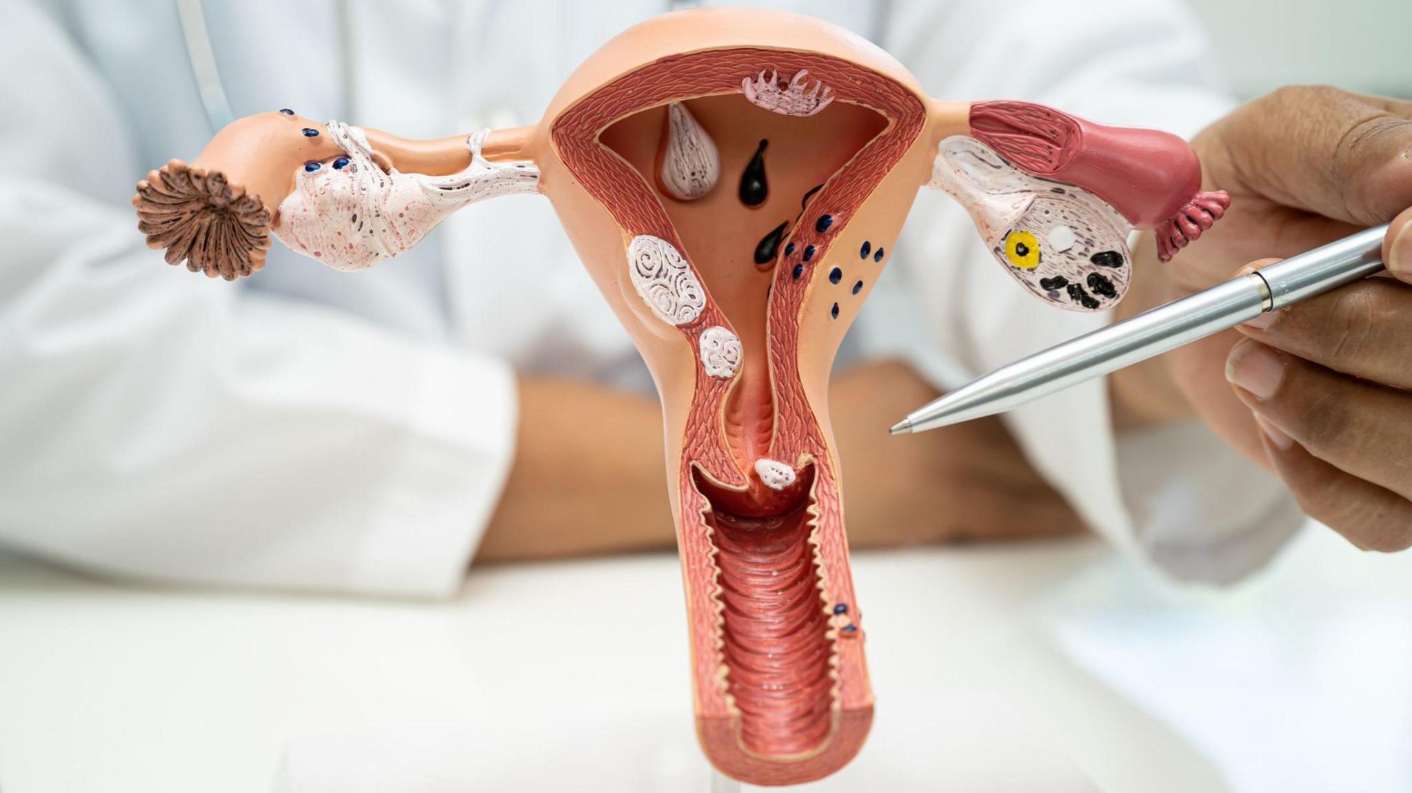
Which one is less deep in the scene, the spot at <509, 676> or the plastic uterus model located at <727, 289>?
The plastic uterus model located at <727, 289>
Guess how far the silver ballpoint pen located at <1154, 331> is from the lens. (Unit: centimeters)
28.4 cm
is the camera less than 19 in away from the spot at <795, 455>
Yes
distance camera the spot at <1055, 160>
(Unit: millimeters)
286 mm
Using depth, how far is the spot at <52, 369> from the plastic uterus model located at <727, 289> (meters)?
0.222 m
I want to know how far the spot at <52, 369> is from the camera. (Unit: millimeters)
428 mm
